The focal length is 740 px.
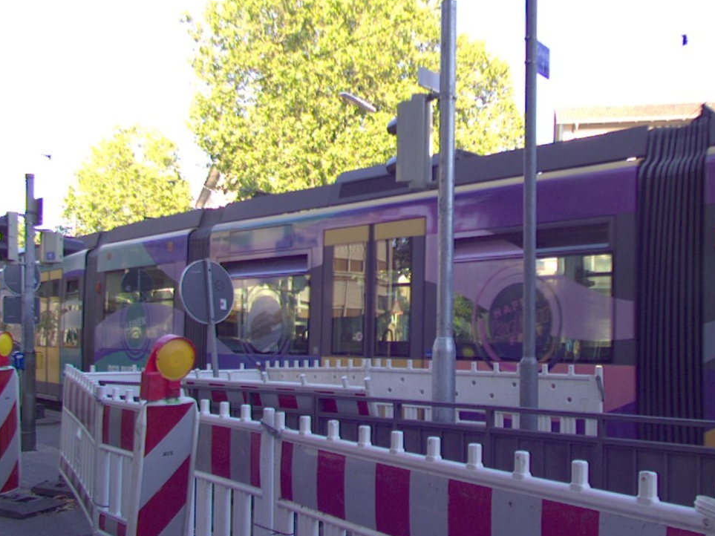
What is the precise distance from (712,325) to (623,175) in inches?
56.2

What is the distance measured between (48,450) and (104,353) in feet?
10.6

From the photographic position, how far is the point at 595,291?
249 inches

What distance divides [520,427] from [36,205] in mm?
6622

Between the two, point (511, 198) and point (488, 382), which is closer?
point (488, 382)

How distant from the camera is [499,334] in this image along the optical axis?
6.86 meters

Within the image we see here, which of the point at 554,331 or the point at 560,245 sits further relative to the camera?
the point at 560,245

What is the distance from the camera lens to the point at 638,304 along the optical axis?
605 cm

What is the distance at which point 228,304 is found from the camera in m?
7.29

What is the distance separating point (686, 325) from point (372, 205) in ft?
12.1

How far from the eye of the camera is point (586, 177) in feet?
21.3

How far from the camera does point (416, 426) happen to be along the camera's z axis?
6.38 meters

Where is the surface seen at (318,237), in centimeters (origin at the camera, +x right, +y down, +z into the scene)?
(-45, -33, 879)

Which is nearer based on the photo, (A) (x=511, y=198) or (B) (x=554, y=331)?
(B) (x=554, y=331)

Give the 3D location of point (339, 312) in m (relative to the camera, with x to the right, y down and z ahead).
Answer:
(-0.19, 0.51, 8.49)

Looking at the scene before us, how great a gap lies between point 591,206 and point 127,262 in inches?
312

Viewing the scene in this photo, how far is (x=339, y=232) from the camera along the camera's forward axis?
8526 millimetres

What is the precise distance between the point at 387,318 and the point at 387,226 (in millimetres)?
957

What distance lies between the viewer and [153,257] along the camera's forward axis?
1130cm

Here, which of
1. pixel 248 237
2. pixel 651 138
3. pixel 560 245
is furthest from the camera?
pixel 248 237

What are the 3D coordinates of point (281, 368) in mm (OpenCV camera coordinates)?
(-850, 1102, 8319)

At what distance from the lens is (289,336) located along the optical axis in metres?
8.99

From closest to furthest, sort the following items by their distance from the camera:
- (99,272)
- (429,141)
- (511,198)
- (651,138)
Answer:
(429,141)
(651,138)
(511,198)
(99,272)
